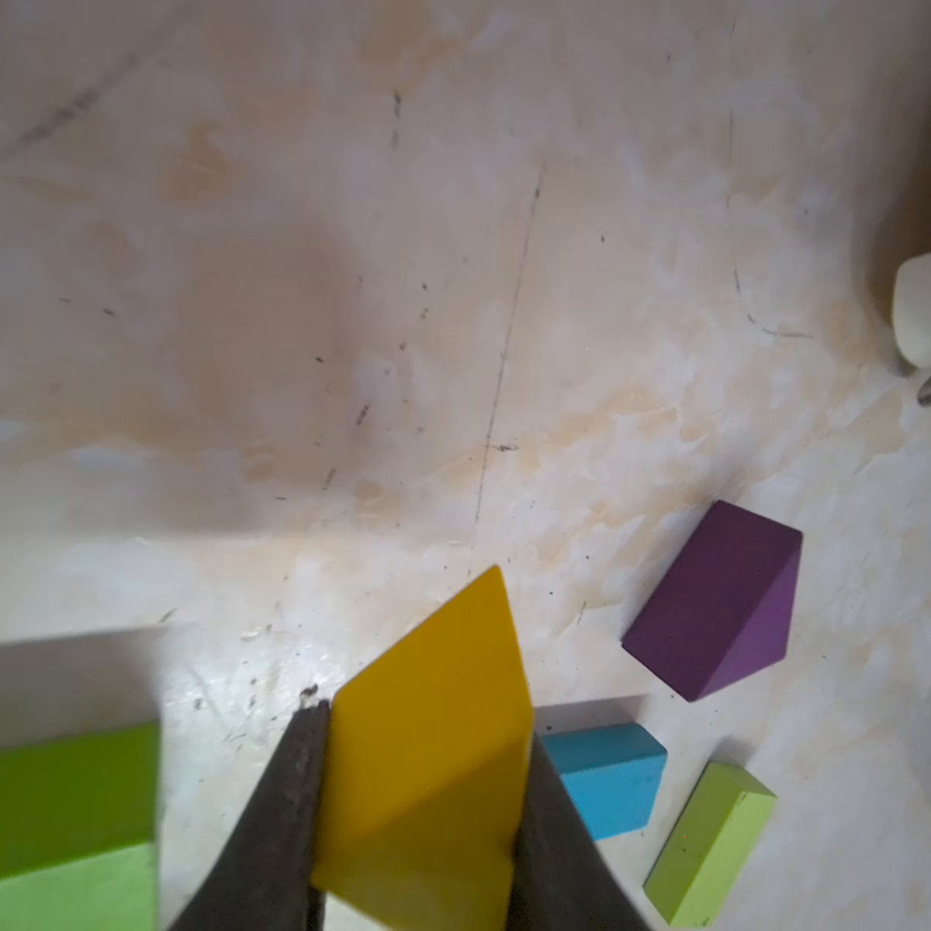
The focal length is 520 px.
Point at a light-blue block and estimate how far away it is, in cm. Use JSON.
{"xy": [610, 761], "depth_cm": 17.0}
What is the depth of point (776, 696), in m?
0.221
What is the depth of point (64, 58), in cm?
8.7
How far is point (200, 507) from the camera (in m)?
0.113
